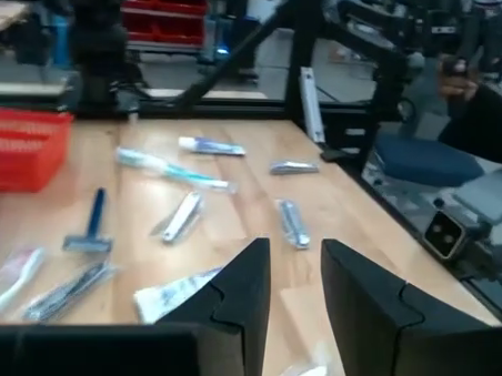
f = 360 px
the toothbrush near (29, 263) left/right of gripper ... Left.
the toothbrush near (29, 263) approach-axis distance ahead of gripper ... 18 centimeters.
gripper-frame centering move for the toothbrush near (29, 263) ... 22 centimeters left, then 11 centimeters down.
